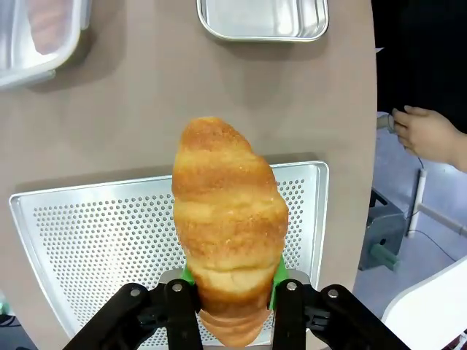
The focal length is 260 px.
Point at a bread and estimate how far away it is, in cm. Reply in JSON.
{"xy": [229, 211], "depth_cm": 10.0}
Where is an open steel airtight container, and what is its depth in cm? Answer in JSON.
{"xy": [263, 18], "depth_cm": 25.5}
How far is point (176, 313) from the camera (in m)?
0.084
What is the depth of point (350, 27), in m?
0.274
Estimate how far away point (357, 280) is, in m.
1.638
